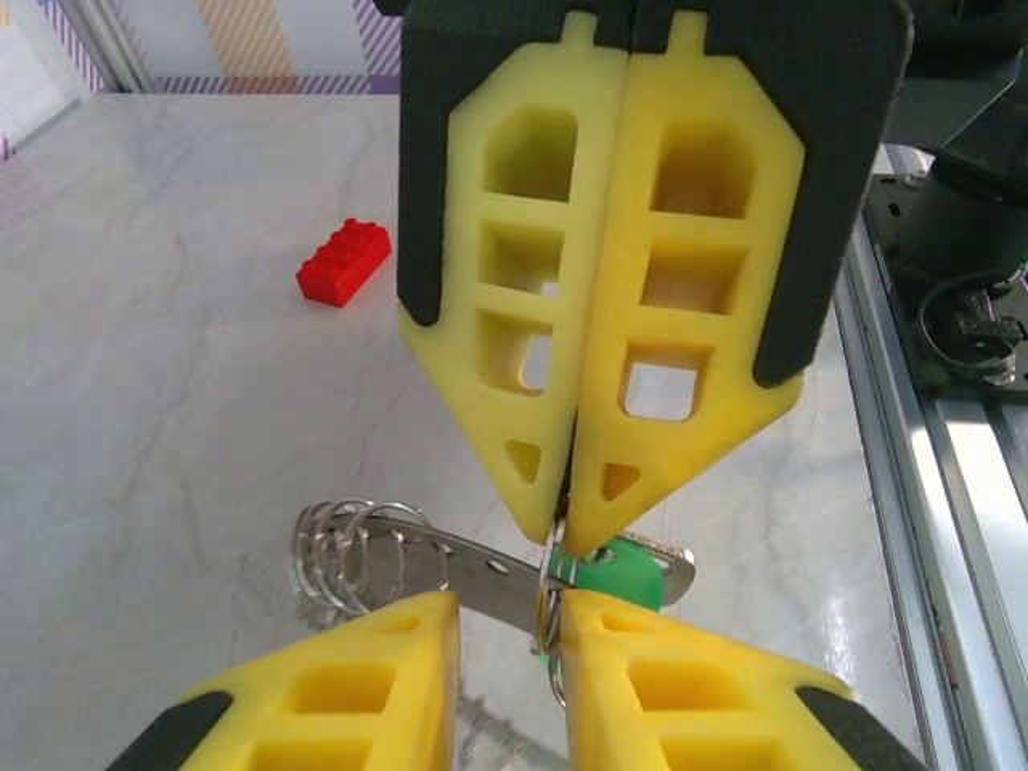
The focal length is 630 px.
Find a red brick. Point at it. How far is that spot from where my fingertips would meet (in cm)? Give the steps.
Where the fingertips would meet: at (510, 626), depth ≈ 9.3 cm
Red brick: at (342, 262), depth ≈ 40.2 cm
Ahead = object depth - fingertip depth = 40.2 - 9.3 = 30.9 cm
Right of the fingertips ≈ -10.4 cm
Down from the fingertips ≈ -11.5 cm
Distance = √(ahead² + right² + down²) = √(30.9² + (-10.4)² + (-11.5)²) = 34.6 cm
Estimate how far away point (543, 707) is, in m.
0.238
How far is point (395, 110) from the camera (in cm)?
58.7
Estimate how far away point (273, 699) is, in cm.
6.3
